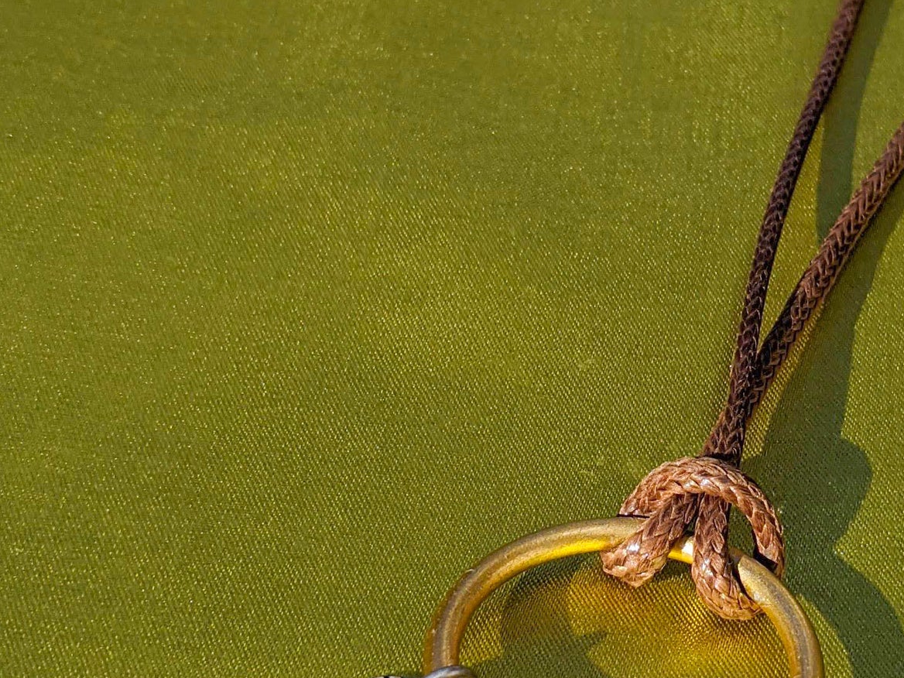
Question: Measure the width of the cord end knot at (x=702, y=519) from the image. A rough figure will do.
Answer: 2 centimetres

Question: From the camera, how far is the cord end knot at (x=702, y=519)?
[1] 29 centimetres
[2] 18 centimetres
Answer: [1] 29 centimetres

